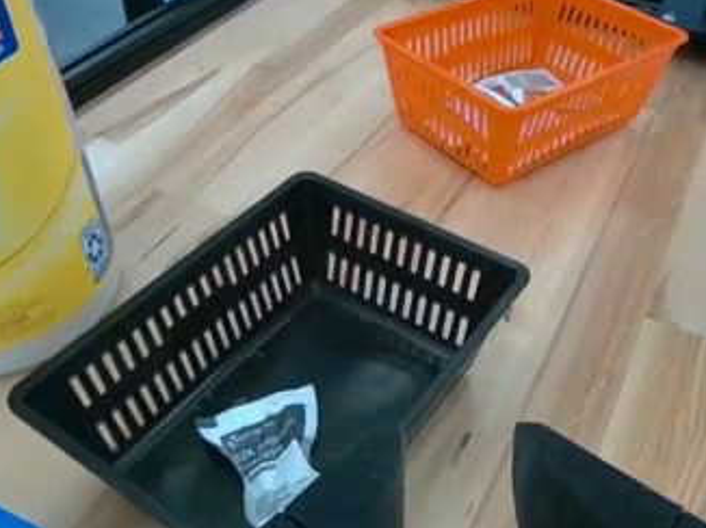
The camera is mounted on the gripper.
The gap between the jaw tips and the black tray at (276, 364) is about 21 centimetres.
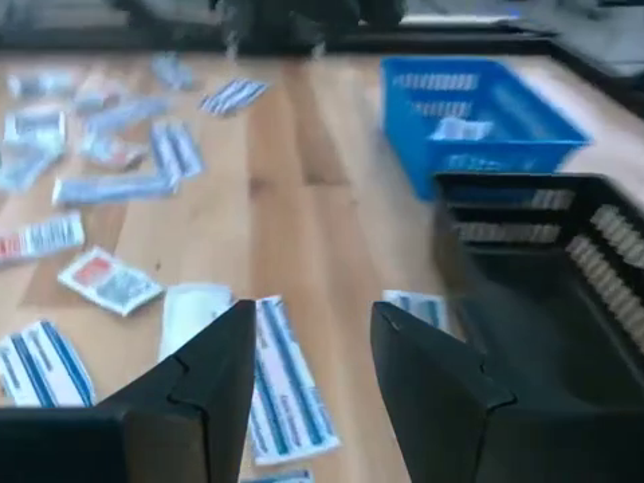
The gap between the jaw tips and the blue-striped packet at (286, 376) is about 11 centimetres.
